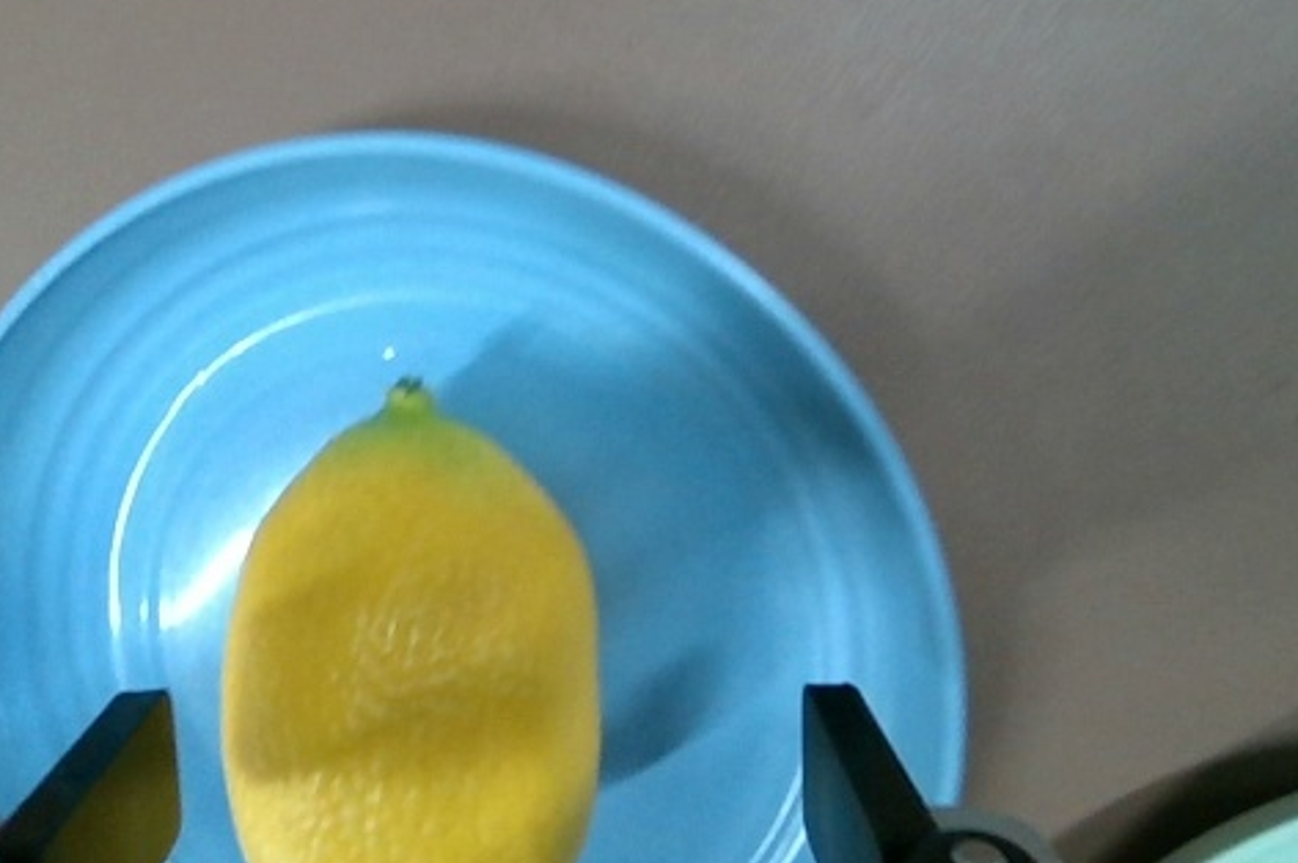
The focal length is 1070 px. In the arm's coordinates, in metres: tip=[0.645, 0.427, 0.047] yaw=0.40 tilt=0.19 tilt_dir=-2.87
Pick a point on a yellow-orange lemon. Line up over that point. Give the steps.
Yellow-orange lemon: at (411, 680)
Spot straight below the gripper: (492, 702)
Offset right in the image ≈ -0.006 m
Offset up in the image ≈ 0.012 m
Image right, in the arm's axes = (cos(yaw), sin(yaw)) = (cos(0.40), sin(0.40)) = (0.921, 0.389)
Image up, in the arm's axes = (-sin(yaw), cos(yaw)) = (-0.389, 0.921)
Move = offset right × image right + offset up × image up = -0.006 × (0.921, 0.389) + 0.012 × (-0.389, 0.921) = (-0.010, 0.009) m
Target = tip + move = (0.645, 0.427) + (-0.010, 0.009) = (0.635, 0.436) m
Length of the move = √((-0.010)² + 0.009²) = 0.013 m
Already lined up (within 0.02 m)? 0.013 < 0.02, so yes
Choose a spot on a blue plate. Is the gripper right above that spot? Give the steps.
Blue plate: at (779, 531)
Spot straight below the gripper: (492, 702)
Offset right in the image ≈ 0.044 m
Offset up in the image ≈ 0.018 m
Image right, in the arm's axes = (cos(yaw), sin(yaw)) = (cos(0.40), sin(0.40)) = (0.921, 0.389)
Image up, in the arm's axes = (-sin(yaw), cos(yaw)) = (-0.389, 0.921)
Move = offset right × image right + offset up × image up = 0.044 × (0.921, 0.389) + 0.018 × (-0.389, 0.921) = (0.034, 0.034) m
Target = tip + move = (0.645, 0.427) + (0.034, 0.034) = (0.679, 0.461) m
Length of the move = √(0.034² + 0.034²) = 0.048 m
Lined up (within 0.02 m)? 0.048 ≥ 0.02, so no
